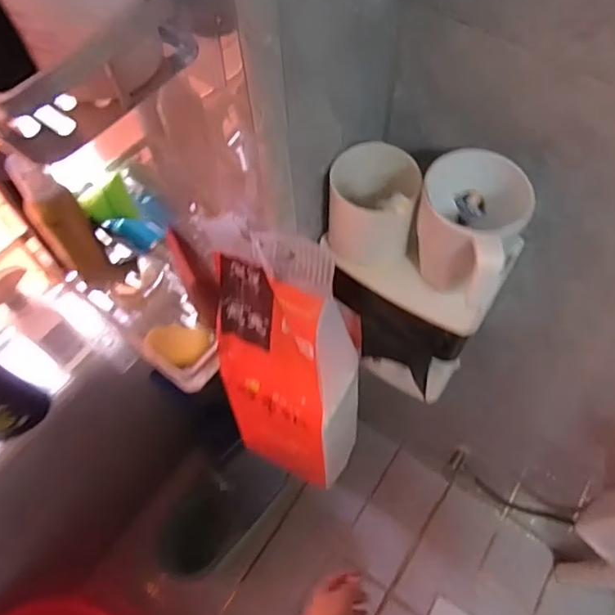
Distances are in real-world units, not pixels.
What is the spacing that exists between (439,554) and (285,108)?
4.064 feet

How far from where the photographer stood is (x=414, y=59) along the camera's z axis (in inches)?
18.05

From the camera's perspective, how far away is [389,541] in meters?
1.35

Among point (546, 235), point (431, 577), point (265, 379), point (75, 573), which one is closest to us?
point (546, 235)

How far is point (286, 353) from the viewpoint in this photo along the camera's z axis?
0.58 metres

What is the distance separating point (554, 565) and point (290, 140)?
4.388ft

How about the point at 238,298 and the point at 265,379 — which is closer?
the point at 238,298

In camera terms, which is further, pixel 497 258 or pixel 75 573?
pixel 75 573

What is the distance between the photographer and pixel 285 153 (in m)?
0.40

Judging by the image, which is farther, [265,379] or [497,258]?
[265,379]

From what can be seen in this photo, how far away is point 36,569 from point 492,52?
119.1 centimetres

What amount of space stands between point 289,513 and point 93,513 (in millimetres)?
456

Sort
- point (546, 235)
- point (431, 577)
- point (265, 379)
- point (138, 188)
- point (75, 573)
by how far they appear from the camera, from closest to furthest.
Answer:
point (546, 235) < point (265, 379) < point (138, 188) < point (75, 573) < point (431, 577)

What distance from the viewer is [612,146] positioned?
1.336 feet

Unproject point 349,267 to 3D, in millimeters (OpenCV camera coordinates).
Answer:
(44, -42, 526)

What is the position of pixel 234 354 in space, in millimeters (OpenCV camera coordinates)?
(-82, 52, 629)

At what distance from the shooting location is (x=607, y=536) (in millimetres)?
1128

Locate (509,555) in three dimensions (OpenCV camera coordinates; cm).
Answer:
(50.1, 60.6, 132.1)

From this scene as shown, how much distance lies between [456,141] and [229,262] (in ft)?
0.84

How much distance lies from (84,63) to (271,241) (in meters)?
0.24

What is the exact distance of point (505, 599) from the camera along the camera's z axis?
4.237 feet

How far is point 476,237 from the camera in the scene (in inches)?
16.19

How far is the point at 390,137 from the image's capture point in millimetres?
548
